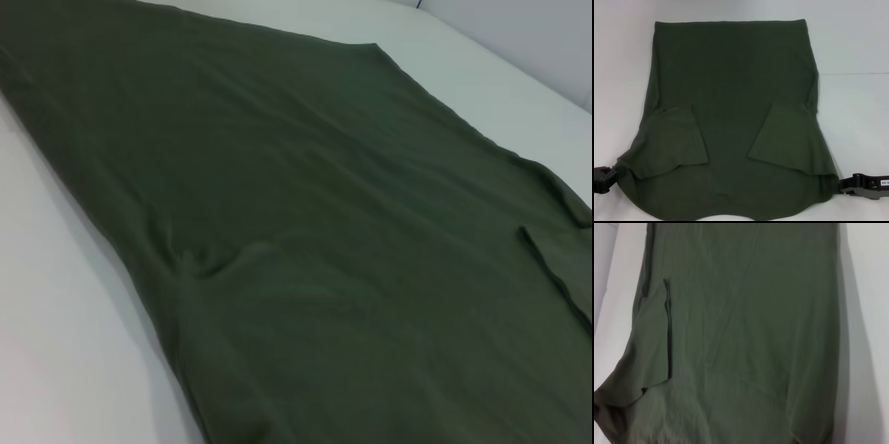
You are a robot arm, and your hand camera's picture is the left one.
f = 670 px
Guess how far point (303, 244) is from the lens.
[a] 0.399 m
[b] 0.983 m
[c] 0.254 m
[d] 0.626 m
[a]
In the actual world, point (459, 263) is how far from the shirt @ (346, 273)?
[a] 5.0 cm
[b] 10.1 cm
[b]
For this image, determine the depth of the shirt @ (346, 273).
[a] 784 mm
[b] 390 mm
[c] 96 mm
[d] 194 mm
[b]
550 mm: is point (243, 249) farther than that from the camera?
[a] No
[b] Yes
[a]
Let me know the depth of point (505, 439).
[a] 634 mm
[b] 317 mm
[b]
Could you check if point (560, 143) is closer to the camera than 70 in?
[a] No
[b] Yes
[b]
